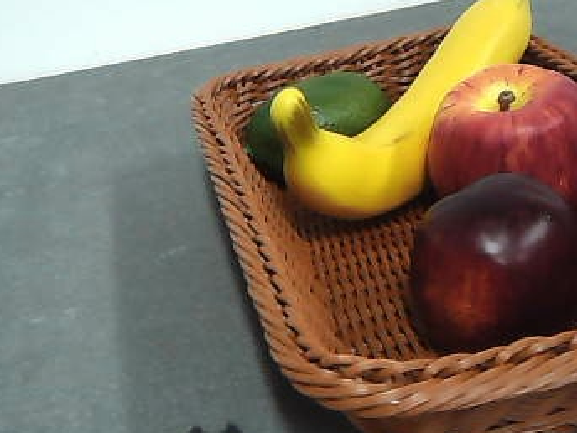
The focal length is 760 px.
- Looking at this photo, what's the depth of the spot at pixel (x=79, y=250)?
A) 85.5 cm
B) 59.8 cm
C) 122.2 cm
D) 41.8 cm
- D
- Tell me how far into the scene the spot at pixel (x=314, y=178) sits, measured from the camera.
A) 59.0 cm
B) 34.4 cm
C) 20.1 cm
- B
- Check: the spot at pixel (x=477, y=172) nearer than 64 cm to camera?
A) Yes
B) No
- A
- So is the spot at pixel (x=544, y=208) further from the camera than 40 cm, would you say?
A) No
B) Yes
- A
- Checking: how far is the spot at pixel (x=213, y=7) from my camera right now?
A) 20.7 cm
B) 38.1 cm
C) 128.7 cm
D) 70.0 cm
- D
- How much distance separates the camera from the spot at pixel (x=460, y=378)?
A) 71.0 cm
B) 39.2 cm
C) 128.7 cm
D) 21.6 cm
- D
